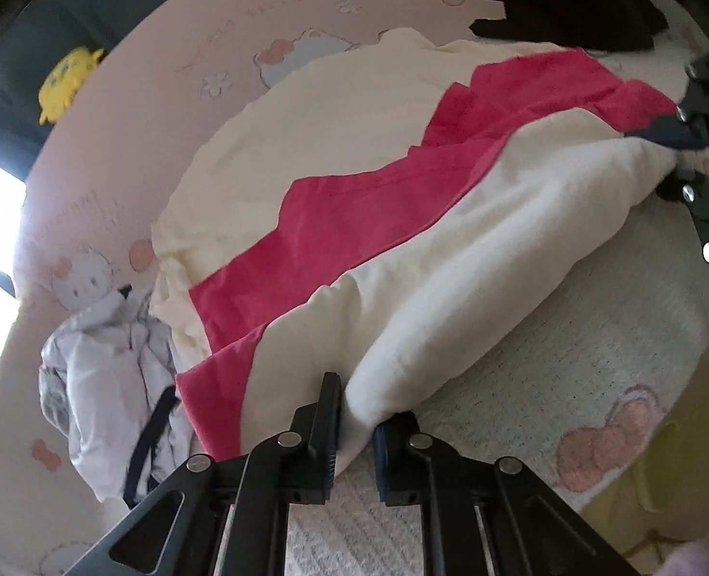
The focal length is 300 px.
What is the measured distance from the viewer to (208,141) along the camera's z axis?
0.40 m

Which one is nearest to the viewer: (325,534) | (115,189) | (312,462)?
(312,462)

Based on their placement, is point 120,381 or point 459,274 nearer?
point 459,274

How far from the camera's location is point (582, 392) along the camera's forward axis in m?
0.08

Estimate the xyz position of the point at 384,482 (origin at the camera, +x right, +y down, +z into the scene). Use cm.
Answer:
(0.8, 4.9, 6.4)

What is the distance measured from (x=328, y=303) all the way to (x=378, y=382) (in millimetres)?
42

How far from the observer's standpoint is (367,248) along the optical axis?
16.3 cm

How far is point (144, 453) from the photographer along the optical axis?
15.6 centimetres

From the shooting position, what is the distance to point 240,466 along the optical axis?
6.7cm

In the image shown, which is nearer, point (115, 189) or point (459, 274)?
point (459, 274)

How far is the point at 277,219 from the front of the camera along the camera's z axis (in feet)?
0.77

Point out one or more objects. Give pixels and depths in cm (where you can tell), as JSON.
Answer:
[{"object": "jagged red band", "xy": [358, 218]}, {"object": "white knitted blanket", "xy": [574, 352], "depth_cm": 9.2}, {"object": "crumpled pale lavender garment", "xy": [109, 386], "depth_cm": 16.9}, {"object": "yellow plush toy", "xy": [66, 81]}, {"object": "pink cartoon-print sheet", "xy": [118, 179], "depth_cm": 37.5}]

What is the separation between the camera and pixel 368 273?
123mm

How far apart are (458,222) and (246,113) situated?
0.44m

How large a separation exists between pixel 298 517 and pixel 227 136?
0.49 metres

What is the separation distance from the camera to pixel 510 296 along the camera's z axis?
0.09 m

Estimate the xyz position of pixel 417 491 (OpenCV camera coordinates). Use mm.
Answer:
(16, 51, 60)

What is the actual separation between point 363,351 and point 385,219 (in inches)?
3.29
